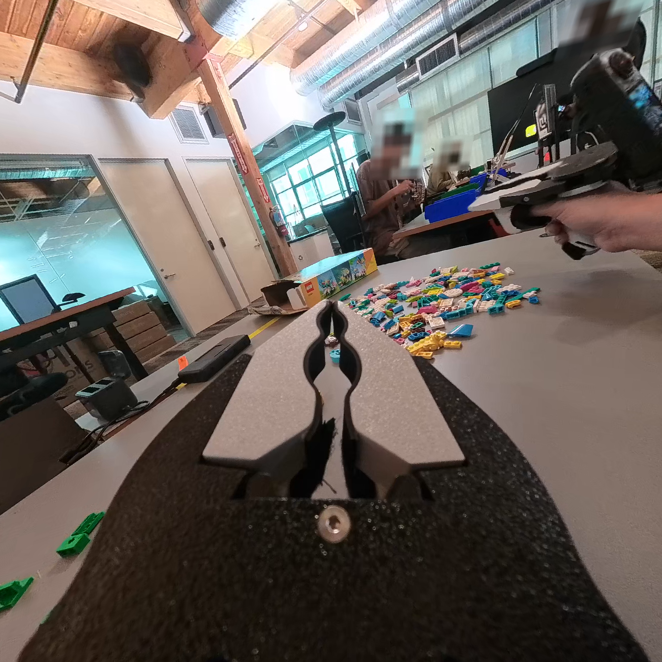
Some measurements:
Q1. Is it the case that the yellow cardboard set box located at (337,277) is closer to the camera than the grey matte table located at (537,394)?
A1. no

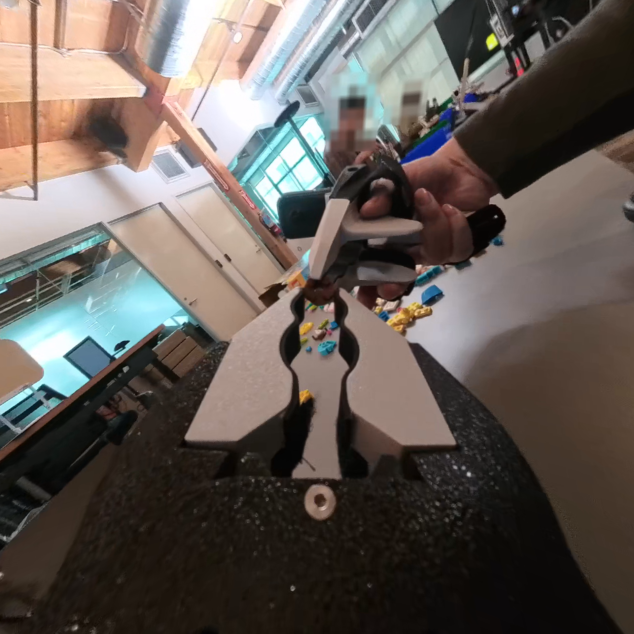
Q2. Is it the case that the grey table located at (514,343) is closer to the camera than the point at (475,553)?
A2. no

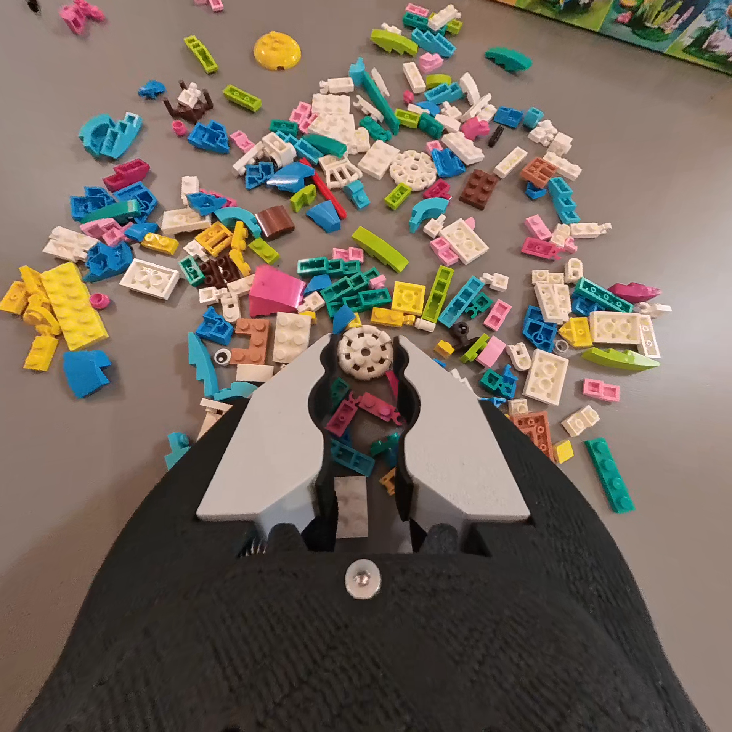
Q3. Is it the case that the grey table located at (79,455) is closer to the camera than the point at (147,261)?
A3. yes

